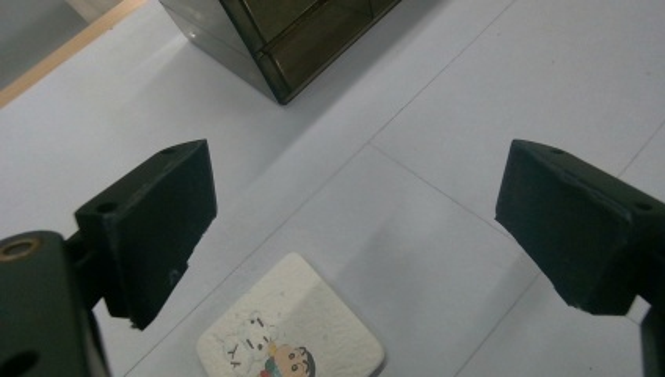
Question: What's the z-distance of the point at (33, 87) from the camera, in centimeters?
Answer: 30.2

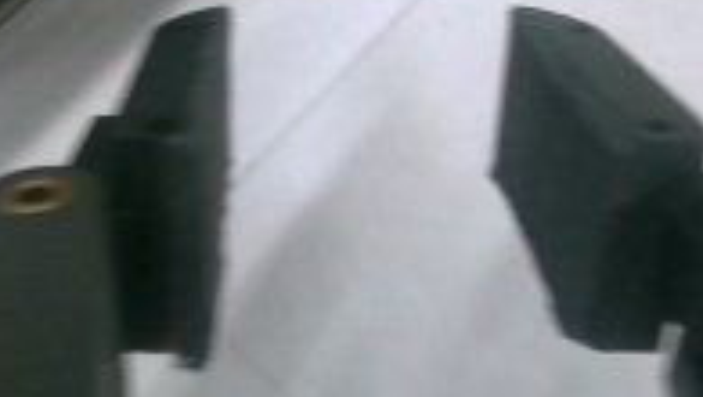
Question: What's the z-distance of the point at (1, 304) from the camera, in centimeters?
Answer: 6.4

